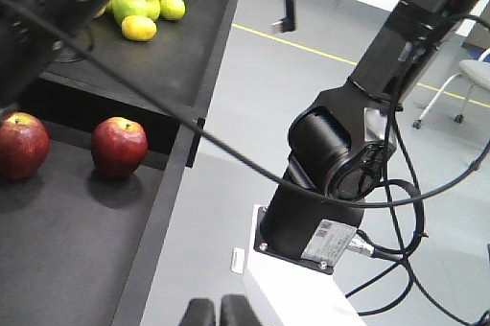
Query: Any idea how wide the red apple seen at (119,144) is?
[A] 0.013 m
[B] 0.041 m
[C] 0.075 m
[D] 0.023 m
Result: C
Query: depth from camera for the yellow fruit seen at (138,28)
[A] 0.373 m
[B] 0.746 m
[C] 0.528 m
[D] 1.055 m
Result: D
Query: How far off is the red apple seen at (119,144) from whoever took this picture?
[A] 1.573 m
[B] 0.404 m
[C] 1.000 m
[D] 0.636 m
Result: D
